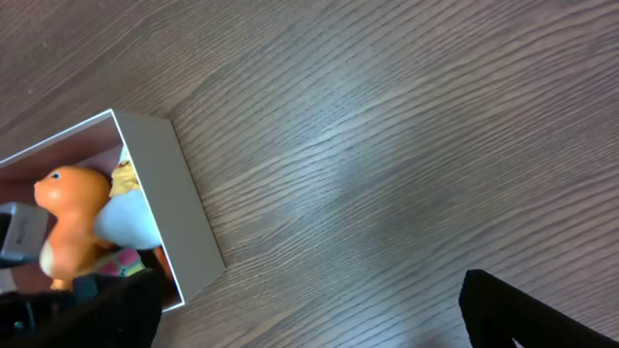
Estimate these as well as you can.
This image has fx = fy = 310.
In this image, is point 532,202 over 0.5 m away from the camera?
No.
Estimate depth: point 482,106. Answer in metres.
0.315 m.
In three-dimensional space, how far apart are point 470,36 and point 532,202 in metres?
0.179 m.
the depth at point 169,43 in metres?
0.371 m.
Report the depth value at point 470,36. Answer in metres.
0.314 m.
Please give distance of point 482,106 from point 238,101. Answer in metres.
0.260 m.
